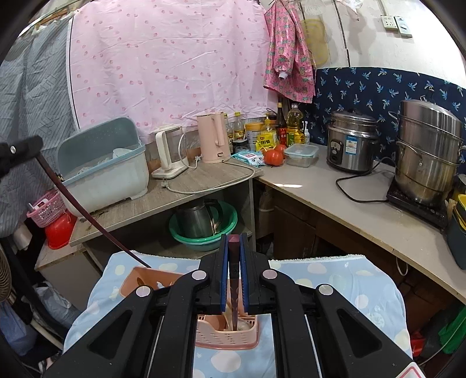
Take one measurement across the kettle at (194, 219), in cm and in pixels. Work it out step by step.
Actual span ≈ 22.8 cm
Edge pixels: (178, 223), (223, 214)
Apparent span = √((223 − 178)² + (223 − 214)²) = 46 px
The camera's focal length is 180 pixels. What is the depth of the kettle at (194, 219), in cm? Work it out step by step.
Depth = focal length × actual span ÷ apparent span = 180 × 22.8 ÷ 46 = 89.2 cm
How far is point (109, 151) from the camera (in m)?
0.669
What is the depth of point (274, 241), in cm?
105.0
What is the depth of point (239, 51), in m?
0.846
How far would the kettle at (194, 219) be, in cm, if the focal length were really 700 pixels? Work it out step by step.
Depth = focal length × actual span ÷ apparent span = 700 × 22.8 ÷ 46 = 347.0 cm
